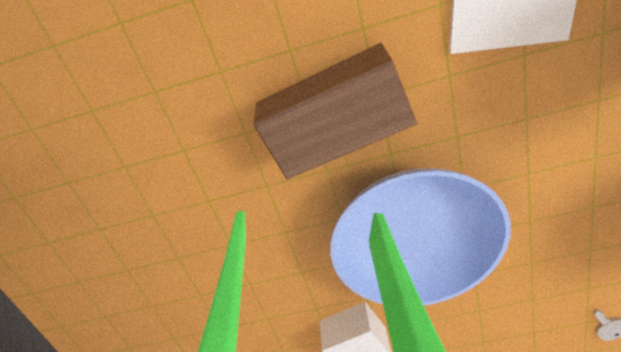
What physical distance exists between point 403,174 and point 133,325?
259 mm

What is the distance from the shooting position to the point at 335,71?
0.24 meters

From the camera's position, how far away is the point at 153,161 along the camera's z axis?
280 mm

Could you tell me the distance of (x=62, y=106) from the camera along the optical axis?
0.842 feet

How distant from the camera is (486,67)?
258mm

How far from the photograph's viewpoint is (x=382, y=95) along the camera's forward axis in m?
0.23

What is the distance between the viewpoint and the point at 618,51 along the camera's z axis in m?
0.26

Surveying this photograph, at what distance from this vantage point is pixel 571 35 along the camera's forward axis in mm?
250

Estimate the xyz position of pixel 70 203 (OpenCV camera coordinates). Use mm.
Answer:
(-165, 19, 296)

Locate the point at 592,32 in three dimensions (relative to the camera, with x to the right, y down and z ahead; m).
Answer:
(0.154, -0.079, 0.250)

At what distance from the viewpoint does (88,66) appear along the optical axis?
0.802 feet
